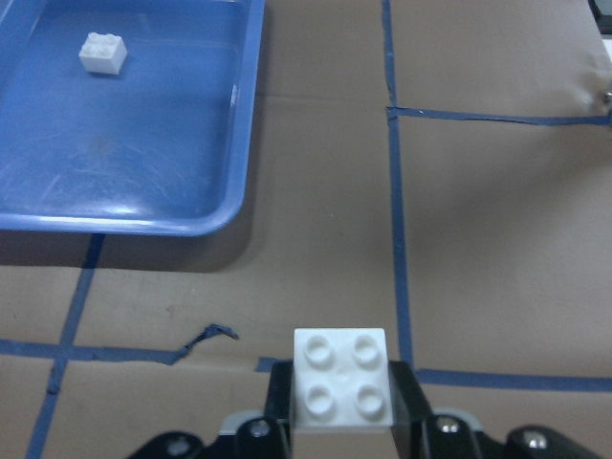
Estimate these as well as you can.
the block located at (340, 382) measured width ... 3.1 centimetres.
